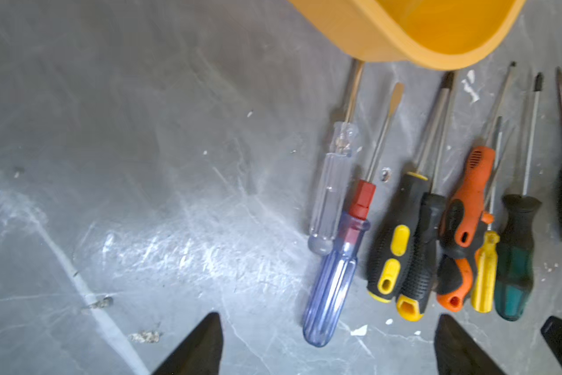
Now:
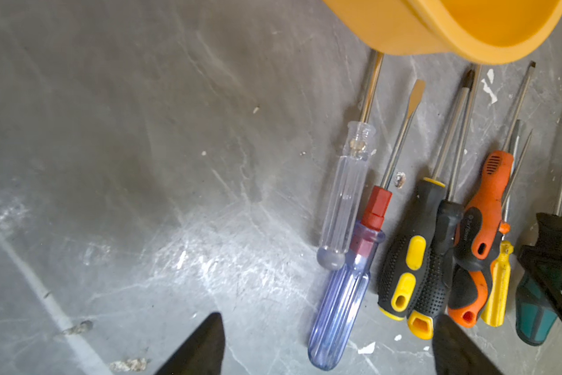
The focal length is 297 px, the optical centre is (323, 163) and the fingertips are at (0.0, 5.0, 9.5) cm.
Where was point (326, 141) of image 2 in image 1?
[314, 140]
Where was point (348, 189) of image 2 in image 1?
[334, 183]
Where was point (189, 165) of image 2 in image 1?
[193, 163]
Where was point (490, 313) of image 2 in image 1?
[479, 300]
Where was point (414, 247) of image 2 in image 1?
[399, 235]
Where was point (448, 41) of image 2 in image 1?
[403, 55]
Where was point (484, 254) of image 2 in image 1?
[467, 243]
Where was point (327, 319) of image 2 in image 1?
[318, 301]
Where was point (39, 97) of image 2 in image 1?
[68, 108]
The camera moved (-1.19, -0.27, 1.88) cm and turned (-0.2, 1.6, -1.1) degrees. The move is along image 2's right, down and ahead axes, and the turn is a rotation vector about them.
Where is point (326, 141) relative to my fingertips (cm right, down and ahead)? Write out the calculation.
Same point in image 1: (314, 140)
Lens distortion: small
Without the rotation = (314, 140) rotated by (0.2, -1.6, 1.1) degrees = (306, 139)
Parallax in x = 306 − 326 = -20 px
Pixels from centre = 306 − 323 = -17 px
Depth = (focal length × move right − pixels from centre × move ahead) / parallax = (297 × (-1.19) − (-17) × 1.88) / (-20) = (-353.43 − (-31.96)) / (-20) = -321.47 / (-20) = 16.1 cm
Right of the camera = (x − centre x) × depth / focal length = (326 − 323) × 16.1 / 297 = 0.2 cm
Down from the camera = (y − centre y) × depth / focal length = (141 − 163) × 16.1 / 297 = -1.2 cm
From the fingertips = (right, down, depth) − fingertips = (0.2, -1.2, 16.1) − (0.0, 5.0, 9.5) = (0.2, -6.2, 6.6) cm
Is that point where the fingertips would close? no
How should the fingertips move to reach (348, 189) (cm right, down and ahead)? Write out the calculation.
Same point in image 1: (334, 183)
Lens distortion: small
Without the rotation = (334, 183) rotated by (0.2, -1.6, 1.1) degrees = (325, 182)
Parallax in x = 325 − 348 = -23 px
Pixels from centre = 325 − 323 = 2 px
Depth = (focal length × move right − pixels from centre × move ahead) / parallax = (297 × (-1.19) − 2 × 1.88) / (-23) = (-353.43 − 3.76) / (-23) = -357.19 / (-23) = 15.5 cm
Right of the camera = (x − centre x) × depth / focal length = (348 − 323) × 15.5 / 297 = 1.3 cm
Down from the camera = (y − centre y) × depth / focal length = (189 − 163) × 15.5 / 297 = 1.4 cm
From the fingertips = (right, down, depth) − fingertips = (1.3, 1.4, 15.5) − (0.0, 5.0, 9.5) = (1.3, -3.6, 6.0) cm
Is that point where the fingertips would close? no
